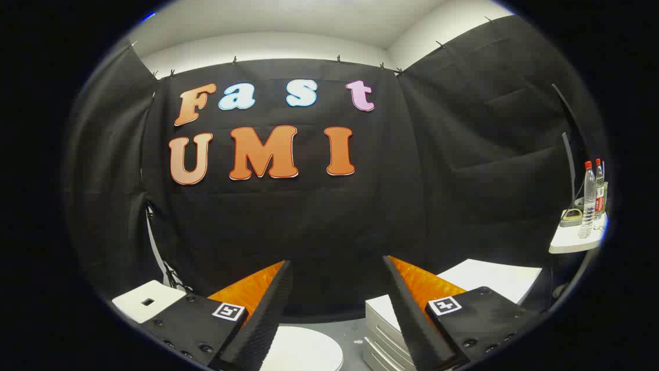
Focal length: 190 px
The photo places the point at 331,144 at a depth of 115.0 centimeters.
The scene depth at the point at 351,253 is 118.5 centimeters.
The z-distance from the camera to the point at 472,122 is 86.1 centimeters.
